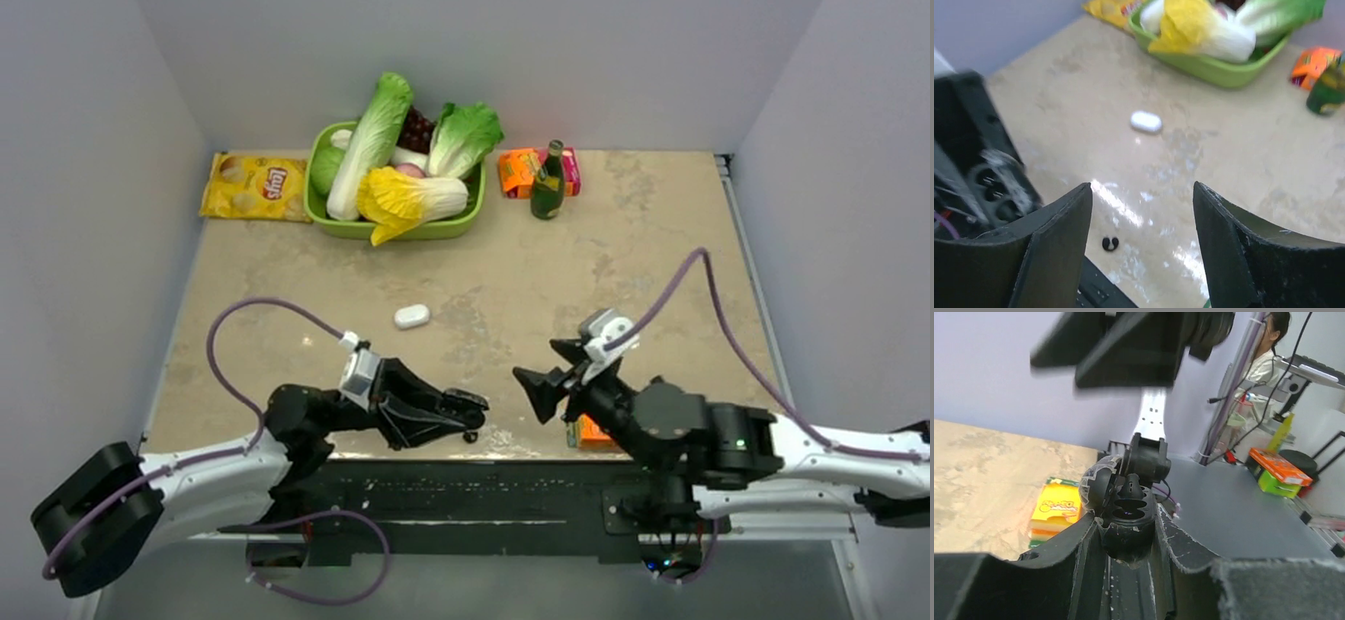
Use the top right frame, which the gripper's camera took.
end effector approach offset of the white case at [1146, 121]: 30.1 centimetres
